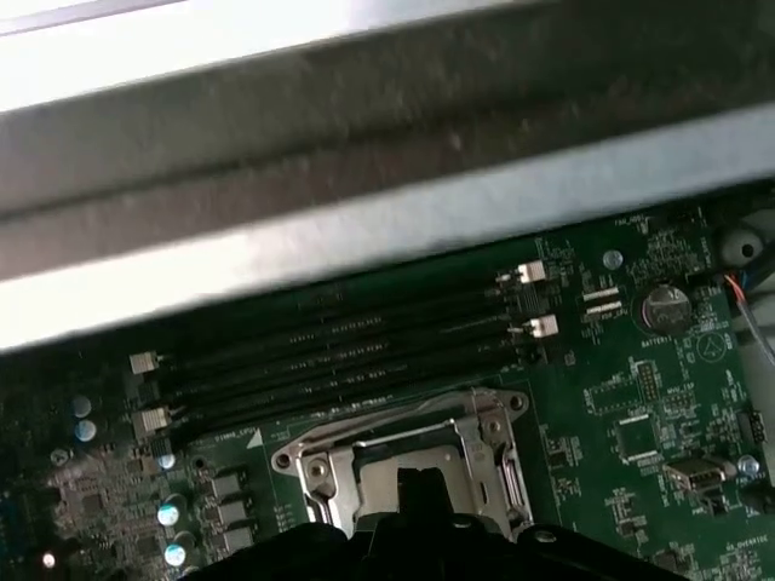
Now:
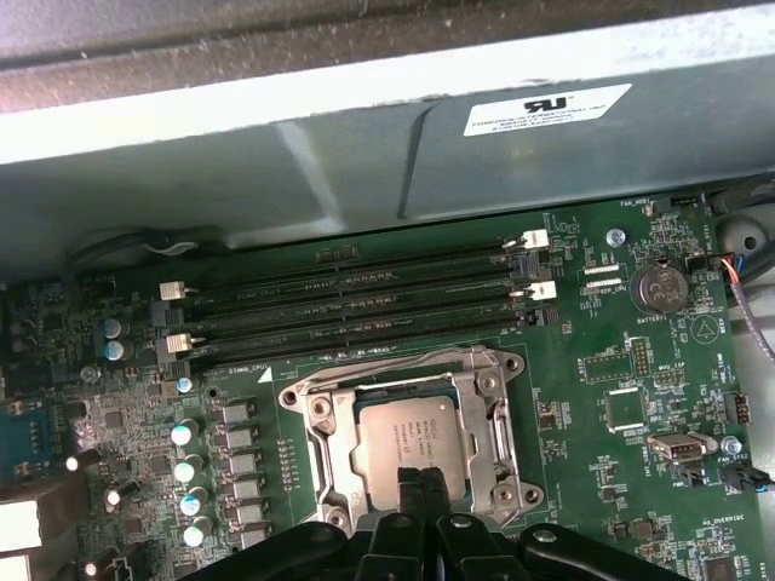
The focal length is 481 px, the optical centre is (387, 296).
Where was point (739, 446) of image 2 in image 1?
[756, 465]
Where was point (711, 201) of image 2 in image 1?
[707, 214]
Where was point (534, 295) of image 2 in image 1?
[535, 332]
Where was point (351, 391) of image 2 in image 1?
[349, 449]
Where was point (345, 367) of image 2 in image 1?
[340, 422]
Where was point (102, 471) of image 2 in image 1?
[84, 560]
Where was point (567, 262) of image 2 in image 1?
[564, 289]
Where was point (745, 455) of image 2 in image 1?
[763, 474]
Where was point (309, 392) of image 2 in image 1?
[304, 454]
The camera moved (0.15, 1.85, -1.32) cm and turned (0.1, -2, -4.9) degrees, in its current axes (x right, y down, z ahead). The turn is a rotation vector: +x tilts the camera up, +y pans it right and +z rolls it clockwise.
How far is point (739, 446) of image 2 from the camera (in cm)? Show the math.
In image 1: (756, 465)
Lens distortion: small
Without the rotation = (756, 465) rotated by (-0.1, 2, 4.9) degrees = (767, 503)
Parallax in y = 503 - 446 = 57 px
Pixels from centre = 503 - 296 = 207 px
Depth = (focal length * move down - pixels from centre * move ahead) / parallax = (481 * 1.85 - 207 * (-1.32)) / 57 = (889.85 - (-273.24)) / 57 = 1163.09 / 57 = 20.4 cm
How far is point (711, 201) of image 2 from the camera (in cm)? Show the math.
In image 1: (707, 214)
Lens distortion: small
Without the rotation = (707, 214) rotated by (-0.1, 2, 4.9) degrees = (738, 242)
Parallax in y = 242 - 201 = 41 px
Pixels from centre = 242 - 296 = -54 px
Depth = (focal length * move down - pixels from centre * move ahead) / parallax = (481 * 1.85 - (-54) * (-1.32)) / 41 = (889.85 - 71.28) / 41 = 818.57 / 41 = 20.0 cm
